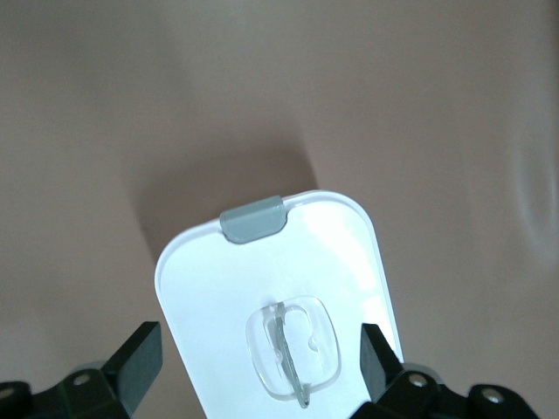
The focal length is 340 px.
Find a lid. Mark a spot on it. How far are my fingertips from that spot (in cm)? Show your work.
Where the fingertips would meet: pixel (261, 341), depth: about 16.4 cm
Lid: pixel (268, 288), depth: about 35.6 cm
Forward = object depth - fingertip depth = 35.6 - 16.4 = 19.2 cm
Right of the fingertips: about -0.4 cm
Down from the fingertips: about 1.7 cm
Total distance = sqrt(forward^2 + right^2 + down^2) = sqrt(19.2^2 + (-0.4)^2 + 1.7^2) = 19.3 cm
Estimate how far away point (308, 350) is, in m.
0.38
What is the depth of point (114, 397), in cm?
9.2
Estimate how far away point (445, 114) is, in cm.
49.9
